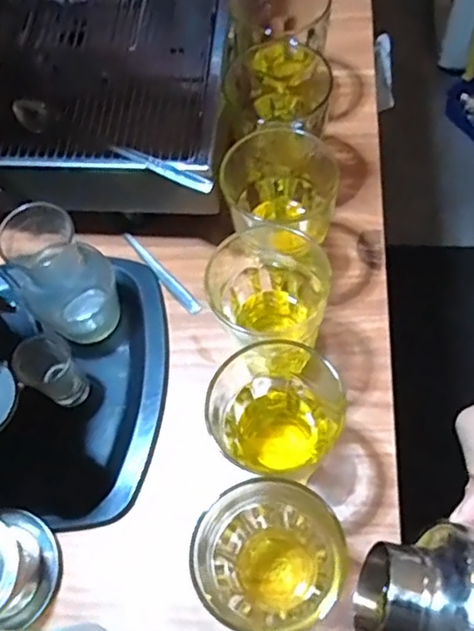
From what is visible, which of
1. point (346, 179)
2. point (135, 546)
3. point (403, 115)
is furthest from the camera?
point (403, 115)

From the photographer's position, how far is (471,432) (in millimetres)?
251

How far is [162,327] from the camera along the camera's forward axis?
556 millimetres

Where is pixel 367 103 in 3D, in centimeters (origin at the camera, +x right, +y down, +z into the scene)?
(13.9, -22.5, 65.0)

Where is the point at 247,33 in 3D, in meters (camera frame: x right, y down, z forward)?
(0.010, -0.258, 0.566)

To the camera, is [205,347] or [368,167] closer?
[205,347]

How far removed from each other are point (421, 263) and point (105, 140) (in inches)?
50.95

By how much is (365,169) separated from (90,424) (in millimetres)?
361

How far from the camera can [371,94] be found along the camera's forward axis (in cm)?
65.4

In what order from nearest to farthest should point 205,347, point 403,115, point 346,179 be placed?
point 205,347, point 346,179, point 403,115

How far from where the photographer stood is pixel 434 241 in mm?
1899

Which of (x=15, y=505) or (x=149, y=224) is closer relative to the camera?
(x=15, y=505)

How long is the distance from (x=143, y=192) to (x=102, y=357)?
0.153m

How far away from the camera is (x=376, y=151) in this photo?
622mm

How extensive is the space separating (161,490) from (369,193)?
1.126 ft

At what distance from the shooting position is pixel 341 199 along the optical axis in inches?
23.45

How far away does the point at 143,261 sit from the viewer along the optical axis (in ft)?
1.928

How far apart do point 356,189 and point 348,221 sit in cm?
4.2

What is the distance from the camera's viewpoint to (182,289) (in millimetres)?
566

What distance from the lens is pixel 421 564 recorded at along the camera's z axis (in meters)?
0.228

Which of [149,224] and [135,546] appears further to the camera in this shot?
[149,224]

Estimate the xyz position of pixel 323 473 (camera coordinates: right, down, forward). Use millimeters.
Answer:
(69, 126, 481)

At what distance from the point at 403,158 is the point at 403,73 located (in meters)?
0.265
